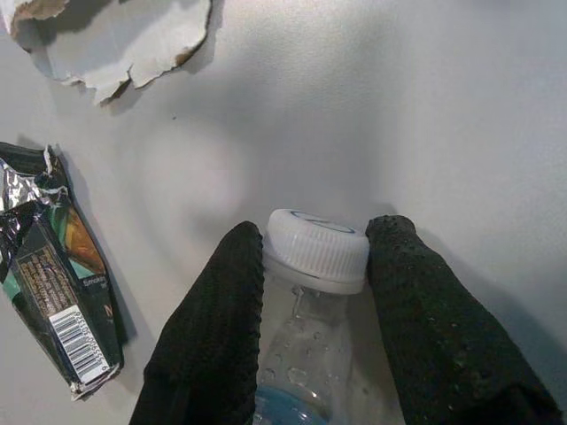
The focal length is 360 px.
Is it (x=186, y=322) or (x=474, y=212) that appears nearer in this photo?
(x=186, y=322)

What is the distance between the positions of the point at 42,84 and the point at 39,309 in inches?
3.99

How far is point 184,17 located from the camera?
0.394 feet

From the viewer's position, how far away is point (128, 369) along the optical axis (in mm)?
173

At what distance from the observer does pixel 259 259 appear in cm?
8.8

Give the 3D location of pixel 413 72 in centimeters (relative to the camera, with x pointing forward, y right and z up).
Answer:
(9.6, 3.4, 3.8)

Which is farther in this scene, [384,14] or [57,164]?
[57,164]

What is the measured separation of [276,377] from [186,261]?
62mm

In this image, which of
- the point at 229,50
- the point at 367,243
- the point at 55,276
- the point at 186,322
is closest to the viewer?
the point at 186,322

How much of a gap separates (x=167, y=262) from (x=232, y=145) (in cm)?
5.8

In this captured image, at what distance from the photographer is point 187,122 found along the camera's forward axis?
13.1cm

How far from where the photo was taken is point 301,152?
4.47 inches

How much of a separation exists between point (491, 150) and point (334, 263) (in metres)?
0.049

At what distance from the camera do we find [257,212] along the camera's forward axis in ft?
0.410

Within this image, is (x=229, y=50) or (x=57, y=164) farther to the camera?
(x=57, y=164)

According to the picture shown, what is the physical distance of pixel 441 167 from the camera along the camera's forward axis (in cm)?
9.6

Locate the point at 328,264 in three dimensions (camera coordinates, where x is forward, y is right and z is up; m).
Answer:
(0.089, 0.010, -0.012)

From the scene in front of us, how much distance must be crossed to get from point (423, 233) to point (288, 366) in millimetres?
54

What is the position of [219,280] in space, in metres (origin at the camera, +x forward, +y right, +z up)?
(0.074, -0.014, -0.014)

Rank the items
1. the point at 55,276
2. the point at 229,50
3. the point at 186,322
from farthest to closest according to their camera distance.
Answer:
1. the point at 55,276
2. the point at 229,50
3. the point at 186,322

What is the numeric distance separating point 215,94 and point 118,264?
3.55 inches

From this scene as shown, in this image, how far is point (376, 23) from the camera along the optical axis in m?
0.098

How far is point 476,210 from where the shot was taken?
0.307 ft
